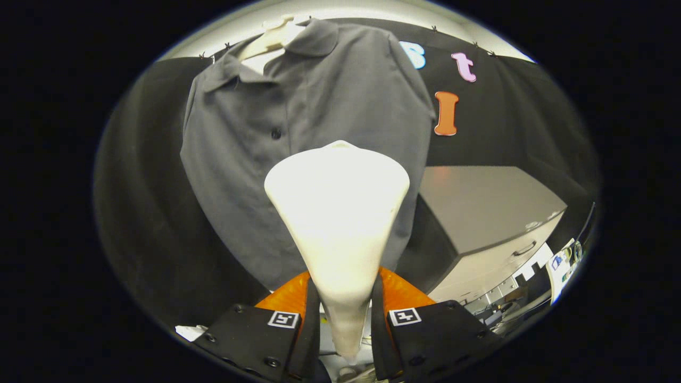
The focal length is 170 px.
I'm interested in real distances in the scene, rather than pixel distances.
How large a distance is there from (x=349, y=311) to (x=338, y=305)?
1.2cm

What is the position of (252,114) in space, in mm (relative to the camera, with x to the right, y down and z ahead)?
(-122, -126, 178)

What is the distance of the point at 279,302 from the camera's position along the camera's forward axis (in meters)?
0.079

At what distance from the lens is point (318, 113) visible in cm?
19.4

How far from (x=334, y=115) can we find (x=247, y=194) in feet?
0.626

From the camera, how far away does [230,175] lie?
227 millimetres

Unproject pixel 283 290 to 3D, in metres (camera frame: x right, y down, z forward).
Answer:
(-0.042, 0.070, 0.095)

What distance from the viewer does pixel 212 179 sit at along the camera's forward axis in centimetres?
22.8

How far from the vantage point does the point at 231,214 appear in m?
0.271

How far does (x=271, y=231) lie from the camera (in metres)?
0.301

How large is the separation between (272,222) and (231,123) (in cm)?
20.2

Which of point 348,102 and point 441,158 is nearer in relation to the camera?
point 348,102

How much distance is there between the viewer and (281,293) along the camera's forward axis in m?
0.090

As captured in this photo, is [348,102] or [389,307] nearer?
[389,307]

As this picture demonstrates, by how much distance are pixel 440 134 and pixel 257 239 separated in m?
1.073

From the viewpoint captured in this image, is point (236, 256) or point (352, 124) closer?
point (352, 124)

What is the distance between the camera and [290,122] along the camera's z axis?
0.195 metres

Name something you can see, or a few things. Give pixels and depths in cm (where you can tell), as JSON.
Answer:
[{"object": "drawer handle", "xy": [526, 250]}, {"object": "garment steamer", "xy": [337, 223]}, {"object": "button placket", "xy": [276, 133], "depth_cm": 20.5}, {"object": "hanger", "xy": [274, 37]}, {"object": "grey polo shirt", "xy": [298, 138], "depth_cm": 21.0}]
